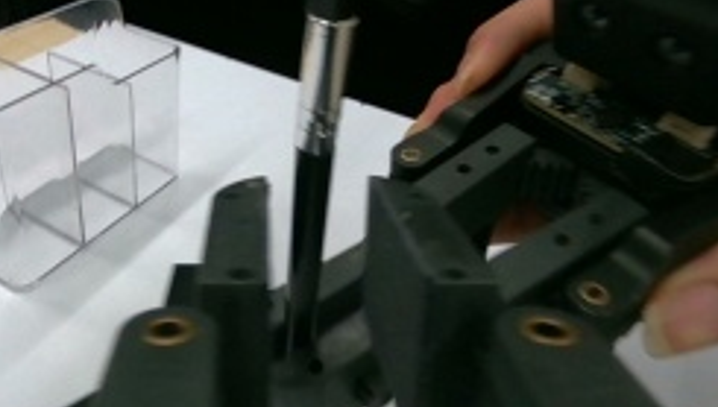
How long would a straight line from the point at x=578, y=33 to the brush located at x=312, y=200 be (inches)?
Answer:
Approx. 3.6 in.
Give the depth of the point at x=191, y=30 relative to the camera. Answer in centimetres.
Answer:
Approx. 108.6 cm.
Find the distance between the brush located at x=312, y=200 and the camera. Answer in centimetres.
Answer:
Approx. 8.5 cm.
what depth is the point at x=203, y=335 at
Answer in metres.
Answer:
Approx. 0.066 m.
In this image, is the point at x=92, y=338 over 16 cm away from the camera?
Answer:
Yep.
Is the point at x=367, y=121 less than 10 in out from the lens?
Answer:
Nope.
